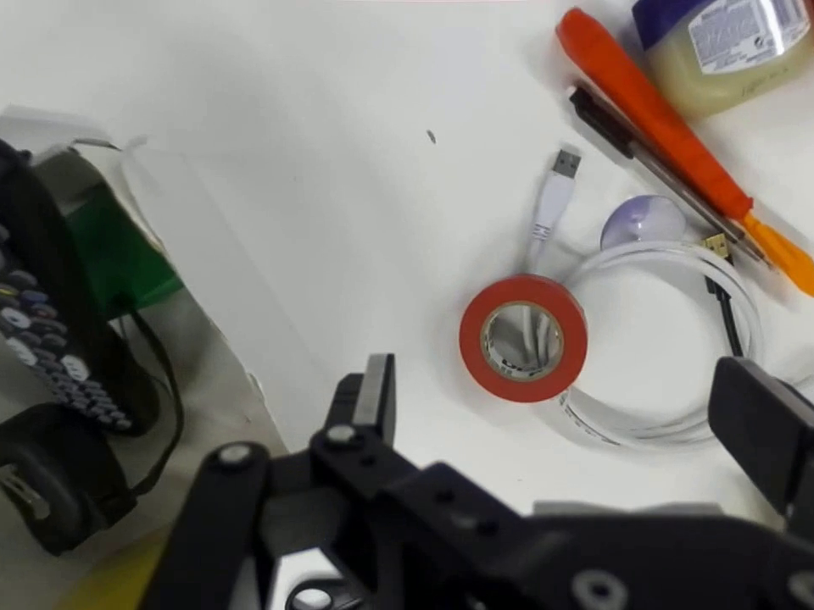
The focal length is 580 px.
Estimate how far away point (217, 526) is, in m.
0.088
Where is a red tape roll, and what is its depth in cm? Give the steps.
Location: (522, 384)
Edges: (461, 355), (585, 324)
Size in pixels = sqrt((585 - 461)^2 + (355 - 324)^2) = 128 px
Real size ≈ 6.5 cm
Distance = focal length * real size / size in pixels = 580 * 6.5 / 128 = 29.5 cm
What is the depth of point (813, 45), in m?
0.261
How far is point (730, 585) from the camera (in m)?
0.076
